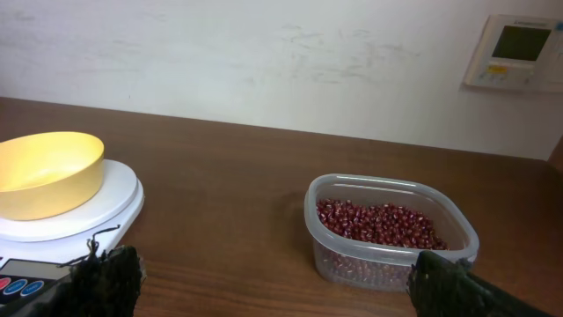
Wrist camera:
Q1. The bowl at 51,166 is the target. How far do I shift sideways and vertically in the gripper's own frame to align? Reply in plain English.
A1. Aligning the claw with the bowl at 51,166 in the gripper's frame takes 278 millimeters left and 81 millimeters down.

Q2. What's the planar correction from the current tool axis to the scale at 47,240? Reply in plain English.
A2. In gripper coordinates, pointing the fingers straight at the scale at 47,240 calls for a shift of 224 millimeters left and 115 millimeters down.

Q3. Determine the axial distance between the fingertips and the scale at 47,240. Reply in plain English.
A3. Ignoring sideways offset, the scale at 47,240 is ahead of the fingertips along the approach axis by 142 millimeters.

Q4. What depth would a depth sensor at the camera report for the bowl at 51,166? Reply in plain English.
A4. By my estimate, the bowl at 51,166 is 343 millimeters from the camera.

